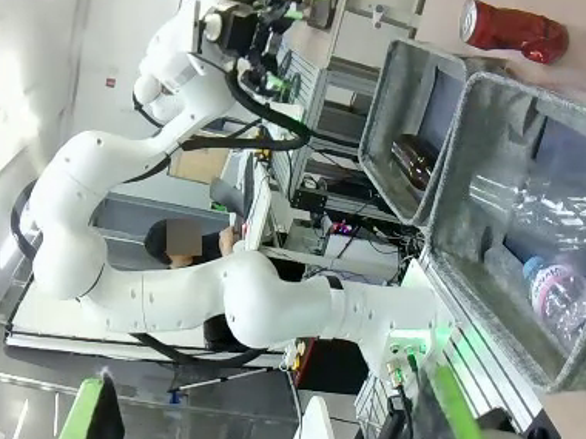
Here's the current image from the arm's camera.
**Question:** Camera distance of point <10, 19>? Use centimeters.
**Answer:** 334.9 centimeters

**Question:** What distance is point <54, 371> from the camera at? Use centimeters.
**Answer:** 358.2 centimeters

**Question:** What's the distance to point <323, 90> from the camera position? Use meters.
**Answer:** 2.277 meters

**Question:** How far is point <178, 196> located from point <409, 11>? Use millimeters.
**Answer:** 3947 millimeters

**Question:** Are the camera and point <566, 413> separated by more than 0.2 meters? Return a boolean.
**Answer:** True

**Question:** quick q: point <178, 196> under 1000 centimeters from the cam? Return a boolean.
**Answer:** True

